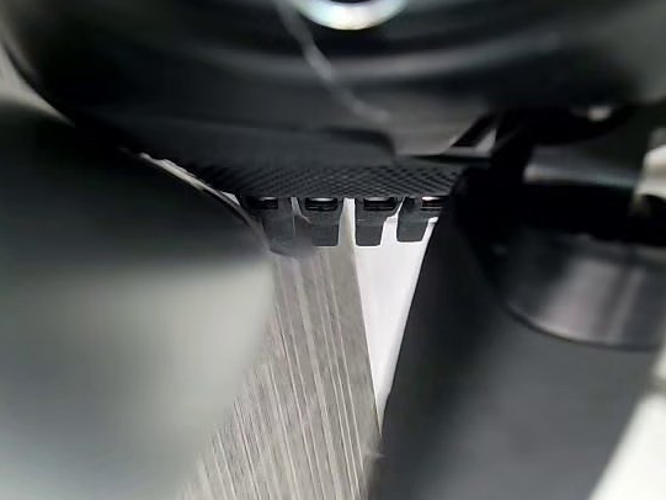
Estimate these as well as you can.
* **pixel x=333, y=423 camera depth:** 693 millimeters
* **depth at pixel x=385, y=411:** 73 millimeters
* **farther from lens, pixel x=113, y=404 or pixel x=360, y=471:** Pixel x=360, y=471
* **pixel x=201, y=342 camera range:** 104 millimeters
